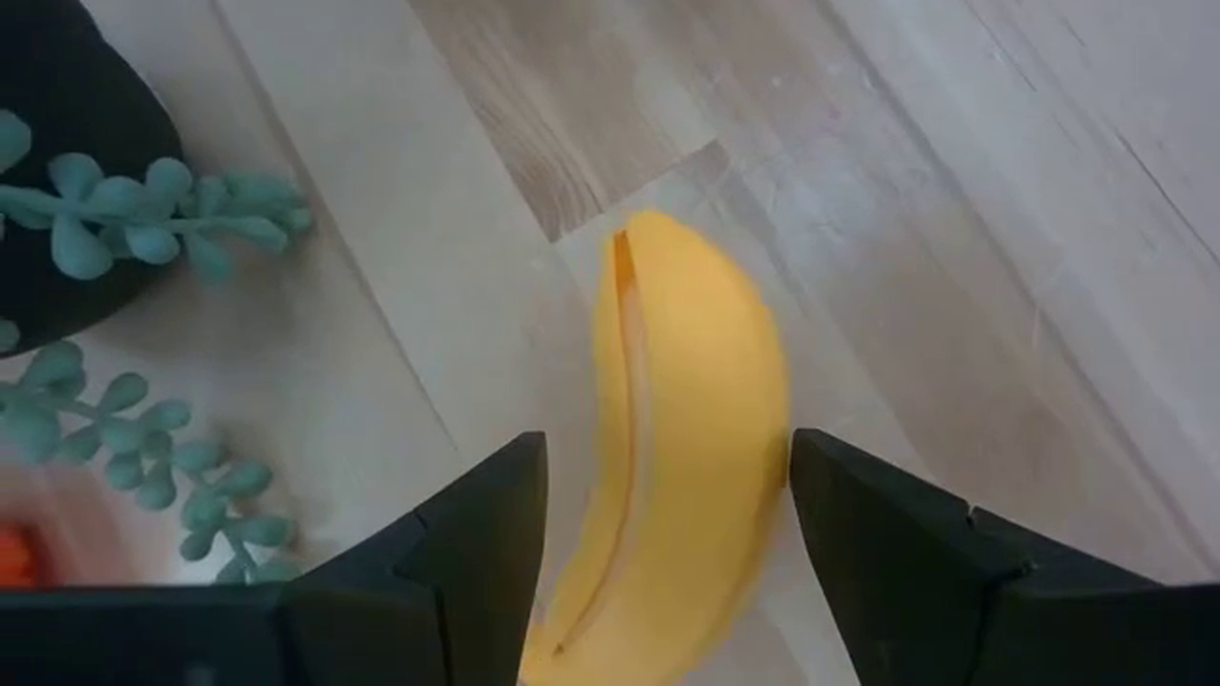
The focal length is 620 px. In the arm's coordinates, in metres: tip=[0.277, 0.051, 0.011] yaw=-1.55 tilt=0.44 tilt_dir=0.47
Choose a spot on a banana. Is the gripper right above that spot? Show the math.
Banana: pixel (664, 448)
Going straight down, the gripper lands at: (672, 449)
Offset right in the picture ~ -0.001 m
Offset up in the picture ~ 0.000 m
Picture right, in the arm's axes = (cos(yaw), sin(yaw)) = (cos(-1.55), sin(-1.55)) = (0.021, -1.000)
Picture up, in the arm's axes = (-sin(yaw), cos(yaw)) = (1.000, 0.021)
Move = offset right * picture right + offset up * picture up = -0.001 * (0.021, -1.000) + 0.000 * (1.000, 0.021) = (0.000, 0.001) m
Target = tip + move = (0.277, 0.051) + (0.000, 0.001) = (0.277, 0.052) m
Distance to move = sqrt(0.000**2 + 0.001**2) = 0.001 m
Lined up (within 0.02 m)? 0.001 < 0.02, so yes
